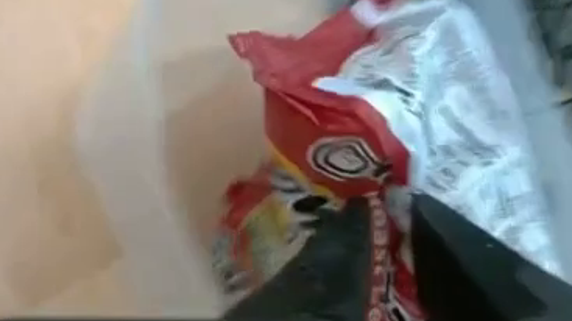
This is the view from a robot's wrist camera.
* **camera-nearest of point [201, 184] and point [549, 61]:** point [201, 184]
* **camera-nearest of point [354, 55] and point [92, 95]:** point [354, 55]
* **camera-nearest of point [323, 287] and point [109, 161]:** point [323, 287]
* **point [504, 100] camera distance:** 5.0 inches
